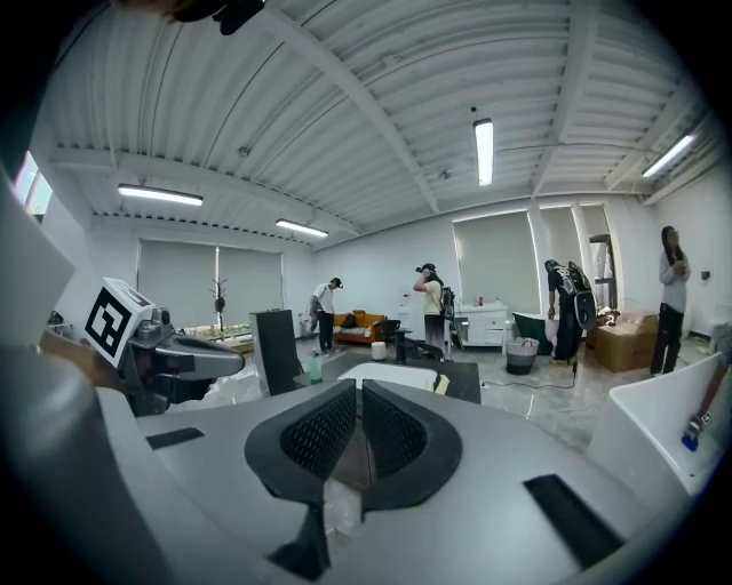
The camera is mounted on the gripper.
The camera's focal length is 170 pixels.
From this vantage point, how far off is the surface at (x=445, y=186)? (in centimeters) Digits only.
Answer: 255
Less than 630 cm between the lens and the surface at (x=201, y=272)?
Answer: Yes
Range to the surface at (x=437, y=258)? (in centimeters) Digits only.
Answer: 340
How far does the surface at (x=408, y=135) lie from the point of view of this shot? (in centimeters) Digits only.
Answer: 152
